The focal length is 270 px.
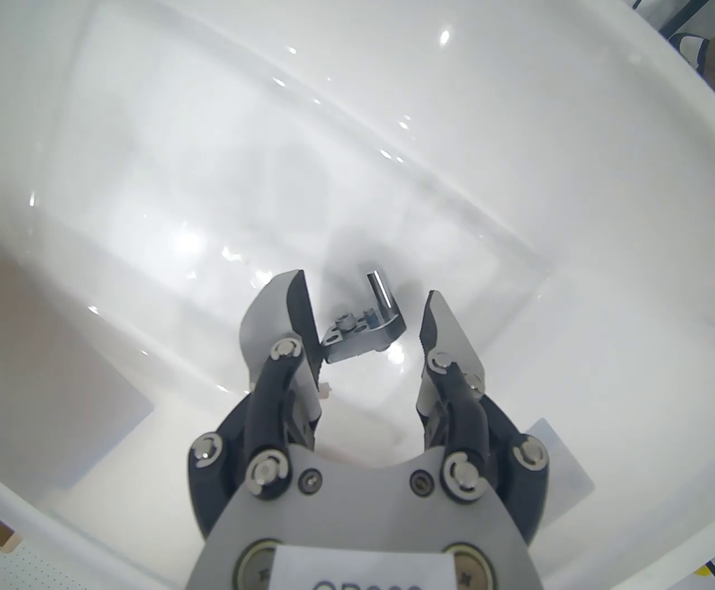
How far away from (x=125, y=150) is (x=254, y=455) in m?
0.16

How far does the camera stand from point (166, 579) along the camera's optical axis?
26.2cm

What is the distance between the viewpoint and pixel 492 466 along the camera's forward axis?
0.07 meters

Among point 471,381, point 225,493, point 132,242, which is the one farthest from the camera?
point 132,242

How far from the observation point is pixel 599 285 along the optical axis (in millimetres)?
134

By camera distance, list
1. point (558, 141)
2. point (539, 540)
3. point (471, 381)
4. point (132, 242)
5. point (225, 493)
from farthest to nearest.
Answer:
point (539, 540)
point (132, 242)
point (558, 141)
point (471, 381)
point (225, 493)

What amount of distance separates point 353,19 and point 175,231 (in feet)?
0.43

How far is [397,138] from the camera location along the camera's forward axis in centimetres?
11.8

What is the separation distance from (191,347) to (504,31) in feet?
0.73

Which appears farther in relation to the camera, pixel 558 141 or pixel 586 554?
pixel 586 554

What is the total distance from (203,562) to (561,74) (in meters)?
0.20

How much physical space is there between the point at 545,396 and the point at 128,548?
0.42 meters

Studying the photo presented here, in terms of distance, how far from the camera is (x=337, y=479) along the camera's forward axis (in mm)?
59

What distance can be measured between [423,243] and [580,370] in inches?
4.78

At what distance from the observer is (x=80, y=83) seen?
0.12m

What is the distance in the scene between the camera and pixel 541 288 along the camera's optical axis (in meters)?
0.14

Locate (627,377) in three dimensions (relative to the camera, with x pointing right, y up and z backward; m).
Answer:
(0.166, -0.049, -0.151)

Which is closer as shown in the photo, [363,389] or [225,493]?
[225,493]

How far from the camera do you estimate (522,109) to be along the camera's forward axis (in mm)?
111

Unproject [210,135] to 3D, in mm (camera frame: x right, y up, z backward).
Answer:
(-69, 77, -123)

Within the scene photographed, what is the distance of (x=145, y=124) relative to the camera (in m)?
0.12

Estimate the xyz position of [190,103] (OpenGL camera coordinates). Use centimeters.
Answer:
(-7.7, 9.1, -11.9)

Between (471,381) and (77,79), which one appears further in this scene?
(77,79)
